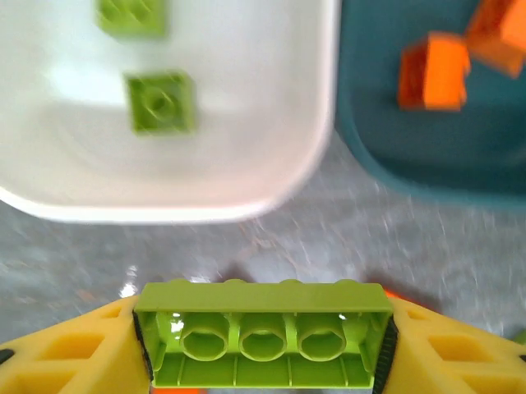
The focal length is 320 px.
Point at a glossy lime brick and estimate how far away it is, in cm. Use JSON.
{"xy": [161, 98], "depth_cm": 17.1}
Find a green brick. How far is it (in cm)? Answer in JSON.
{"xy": [123, 18], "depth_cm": 16.5}
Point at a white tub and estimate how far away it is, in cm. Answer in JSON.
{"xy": [258, 57], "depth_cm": 18.7}
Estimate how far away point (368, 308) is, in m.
0.078
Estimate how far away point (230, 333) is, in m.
0.087
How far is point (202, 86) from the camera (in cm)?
19.1
